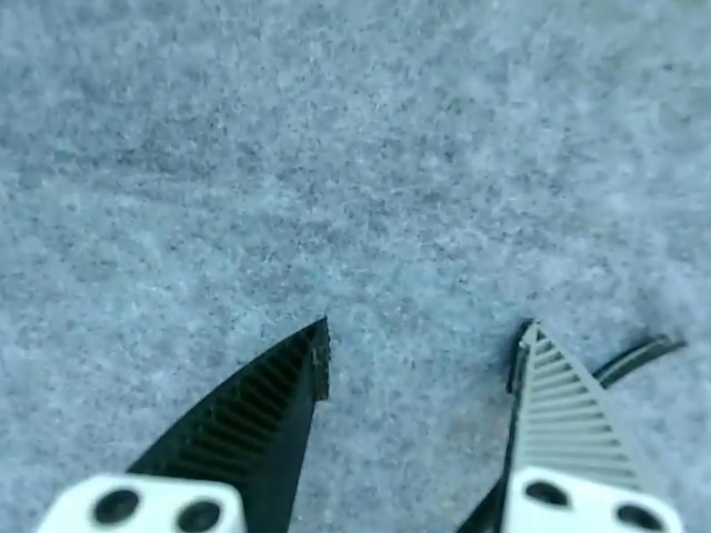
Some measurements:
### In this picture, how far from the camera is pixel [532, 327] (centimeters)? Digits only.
11.5

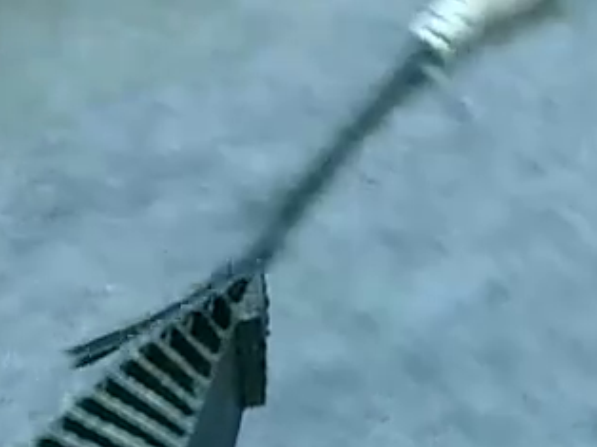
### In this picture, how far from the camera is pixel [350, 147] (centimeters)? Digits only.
22.2

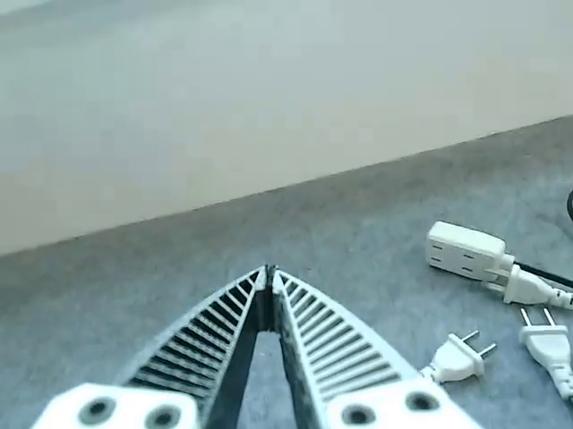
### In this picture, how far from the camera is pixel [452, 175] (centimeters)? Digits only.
39.5

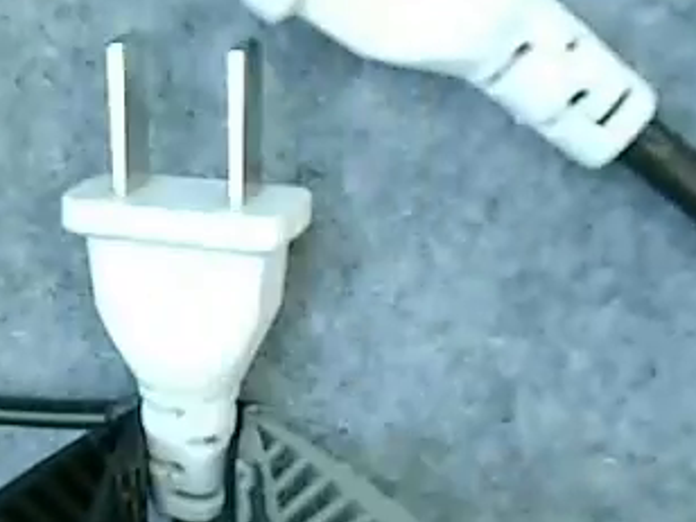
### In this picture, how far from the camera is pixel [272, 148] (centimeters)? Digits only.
10.8

